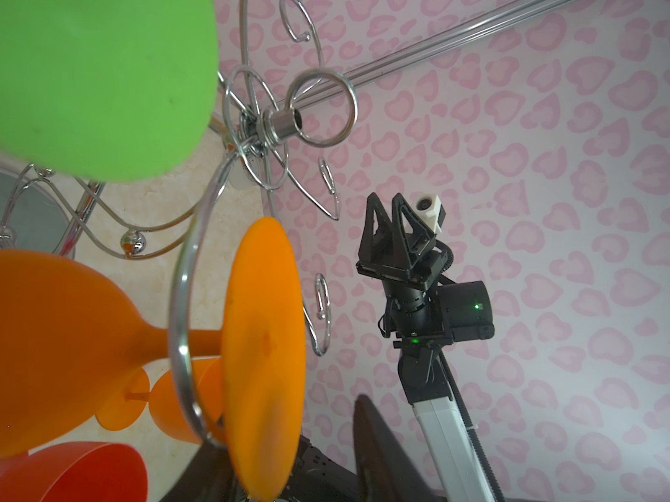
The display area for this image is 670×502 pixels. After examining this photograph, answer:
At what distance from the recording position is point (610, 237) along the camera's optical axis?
0.667 m

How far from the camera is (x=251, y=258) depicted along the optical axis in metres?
0.074

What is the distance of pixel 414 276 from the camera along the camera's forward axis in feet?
1.175

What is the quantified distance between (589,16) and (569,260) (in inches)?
18.73

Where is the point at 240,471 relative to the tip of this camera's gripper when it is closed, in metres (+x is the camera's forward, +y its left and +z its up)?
(-0.036, 0.006, 0.008)

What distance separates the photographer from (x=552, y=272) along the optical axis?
690 millimetres

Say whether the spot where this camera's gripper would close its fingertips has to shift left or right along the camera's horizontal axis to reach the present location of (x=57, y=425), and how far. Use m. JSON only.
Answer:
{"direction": "left", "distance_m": 0.077}

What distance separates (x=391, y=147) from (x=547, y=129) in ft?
1.079

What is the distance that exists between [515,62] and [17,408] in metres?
0.911

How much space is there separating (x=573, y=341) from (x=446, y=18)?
71.7cm

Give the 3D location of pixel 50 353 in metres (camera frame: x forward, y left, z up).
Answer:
(0.079, 0.091, -0.031)

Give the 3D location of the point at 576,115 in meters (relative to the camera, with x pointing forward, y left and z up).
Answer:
(0.674, -0.506, 0.269)

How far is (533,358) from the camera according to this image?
695mm

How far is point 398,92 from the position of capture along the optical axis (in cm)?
75.9

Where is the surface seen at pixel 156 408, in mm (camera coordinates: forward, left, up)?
(282, 195, -160)

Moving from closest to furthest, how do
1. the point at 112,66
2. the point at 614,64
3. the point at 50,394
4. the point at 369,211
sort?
the point at 112,66 → the point at 50,394 → the point at 369,211 → the point at 614,64

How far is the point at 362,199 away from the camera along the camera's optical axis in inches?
31.04

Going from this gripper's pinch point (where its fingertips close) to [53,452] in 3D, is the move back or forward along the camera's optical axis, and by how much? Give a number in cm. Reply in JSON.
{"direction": "forward", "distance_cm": 7.7}

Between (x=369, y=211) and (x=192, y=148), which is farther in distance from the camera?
(x=369, y=211)

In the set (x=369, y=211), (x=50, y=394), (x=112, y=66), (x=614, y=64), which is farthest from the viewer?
(x=614, y=64)

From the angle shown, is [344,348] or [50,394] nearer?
[50,394]

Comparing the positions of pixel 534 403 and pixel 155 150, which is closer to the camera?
pixel 155 150

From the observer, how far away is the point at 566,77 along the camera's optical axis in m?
0.676

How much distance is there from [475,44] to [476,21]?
4.4 cm

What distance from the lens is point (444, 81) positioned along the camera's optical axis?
73.3cm

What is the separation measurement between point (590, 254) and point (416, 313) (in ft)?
1.667

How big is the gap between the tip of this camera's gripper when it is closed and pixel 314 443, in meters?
0.861
